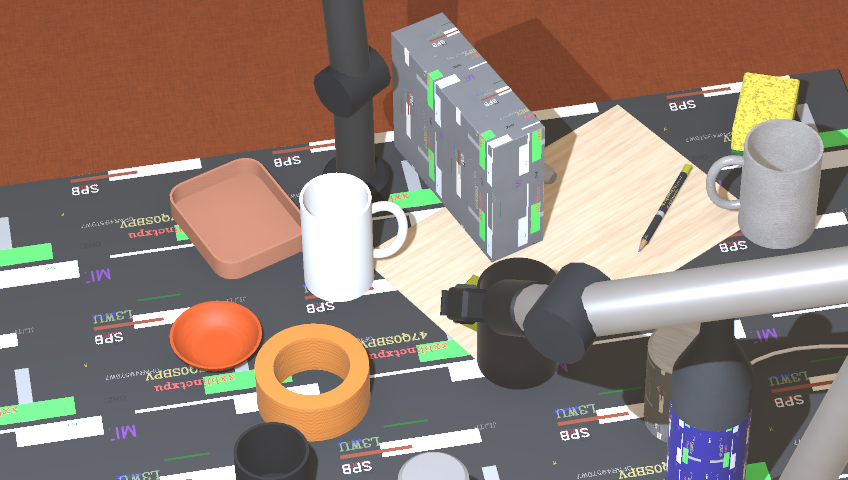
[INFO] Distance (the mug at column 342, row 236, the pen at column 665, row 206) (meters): 0.37
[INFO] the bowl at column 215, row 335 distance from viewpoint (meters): 3.14
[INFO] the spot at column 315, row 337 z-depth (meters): 3.07
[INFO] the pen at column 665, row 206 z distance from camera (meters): 3.25
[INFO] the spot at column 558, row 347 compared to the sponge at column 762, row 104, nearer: spot at column 558, row 347
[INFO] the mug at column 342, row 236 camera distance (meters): 3.10
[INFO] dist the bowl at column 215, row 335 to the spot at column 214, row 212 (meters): 0.18
